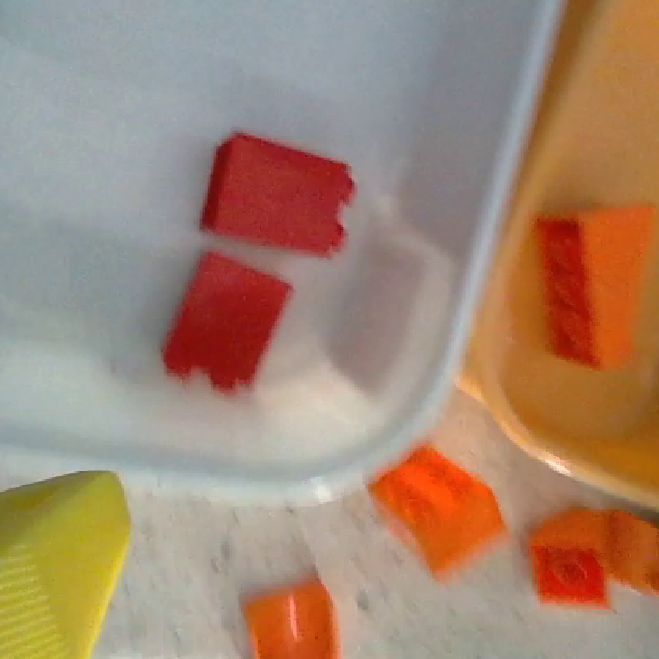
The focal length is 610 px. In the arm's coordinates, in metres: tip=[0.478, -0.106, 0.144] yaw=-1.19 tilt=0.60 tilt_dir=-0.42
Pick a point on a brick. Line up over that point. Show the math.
Brick: at (595, 284)
Where the gripper would land: (243, 362)
Offset right in the picture ≈ 0.134 m
Offset up in the picture ≈ 0.024 m
Picture right, in the arm's axes = (cos(yaw), sin(yaw)) = (cos(-1.19), sin(-1.19)) = (0.372, -0.928)
Picture up, in the arm's axes = (-sin(yaw), cos(yaw)) = (0.928, 0.372)
Move = offset right × picture right + offset up × picture up = 0.134 × (0.372, -0.928) + 0.024 × (0.928, 0.372) = (0.072, -0.115) m
Target = tip + move = (0.478, -0.106) + (0.072, -0.115) = (0.550, -0.221) m
Distance to move = √(0.072² + (-0.115)²) = 0.136 m
Lined up to begin with (within 0.02 m)? 0.136 ≥ 0.02, so no
